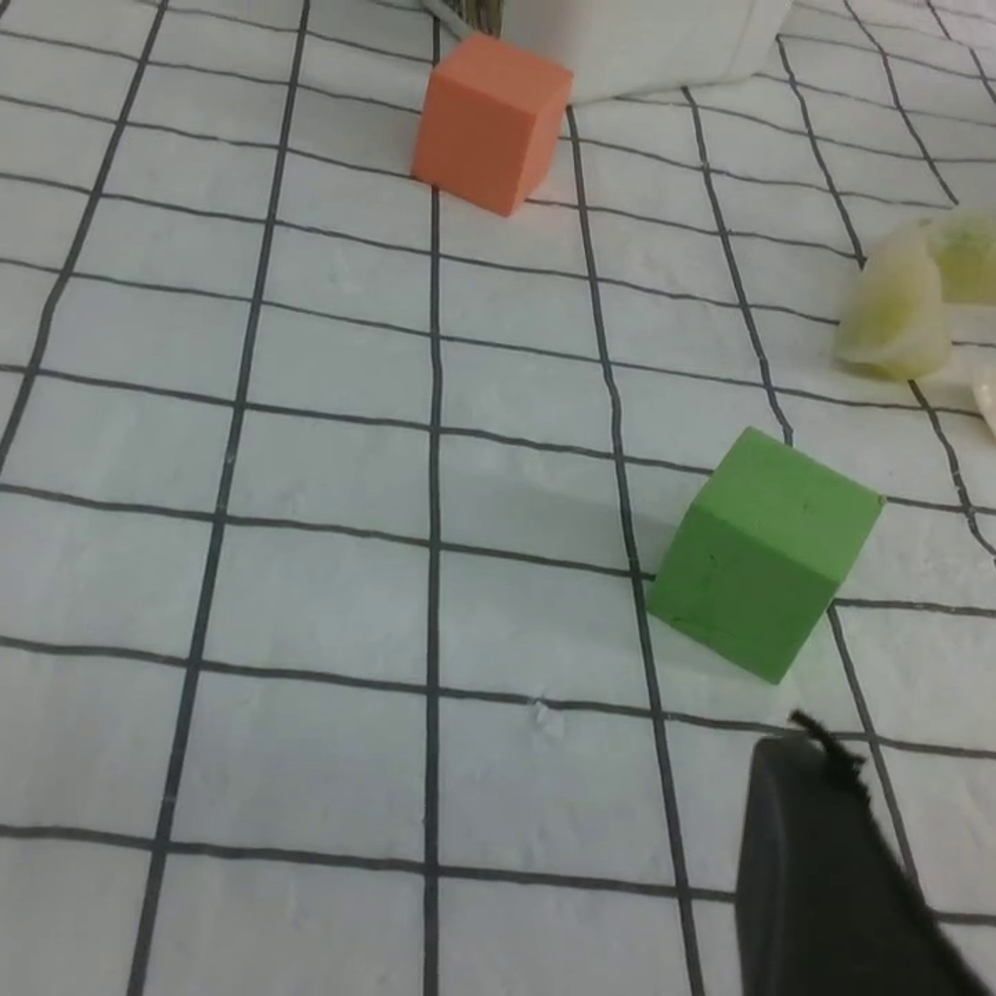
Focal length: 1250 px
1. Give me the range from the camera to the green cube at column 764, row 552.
261 millimeters
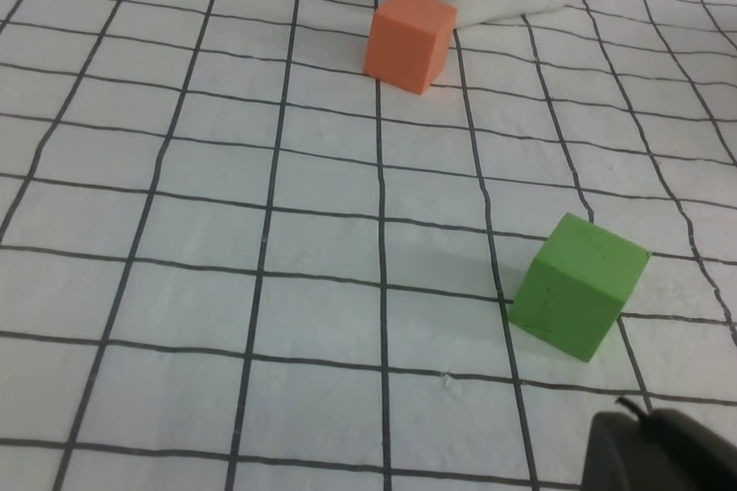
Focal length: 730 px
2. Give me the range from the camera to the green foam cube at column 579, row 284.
256 millimeters
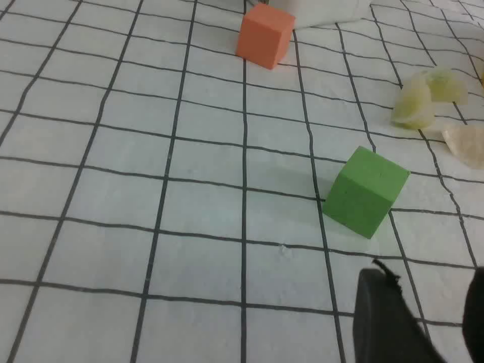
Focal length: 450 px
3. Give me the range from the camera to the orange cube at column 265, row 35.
372 millimeters
